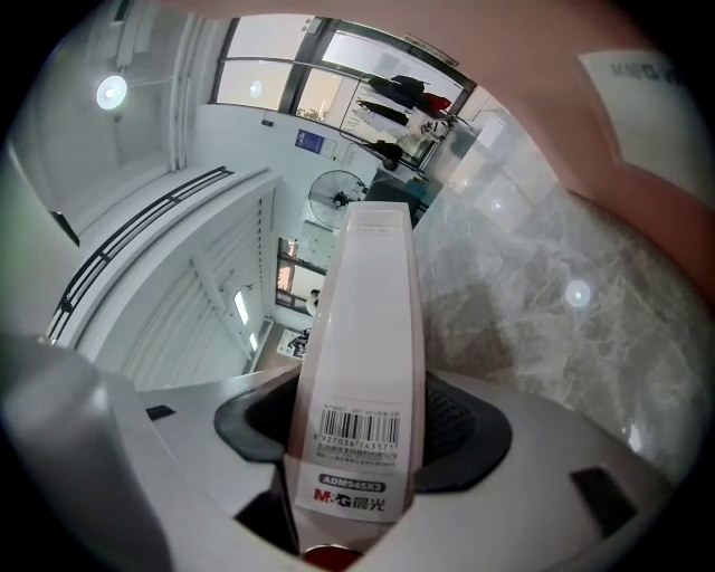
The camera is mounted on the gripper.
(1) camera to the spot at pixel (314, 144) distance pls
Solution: around 2231 mm
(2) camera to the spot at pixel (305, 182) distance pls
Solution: around 2700 mm
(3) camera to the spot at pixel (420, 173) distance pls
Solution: around 2448 mm
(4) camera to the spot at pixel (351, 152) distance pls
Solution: around 2298 mm
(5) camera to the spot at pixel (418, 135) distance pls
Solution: around 2101 mm
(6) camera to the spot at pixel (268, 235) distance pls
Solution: around 3524 mm
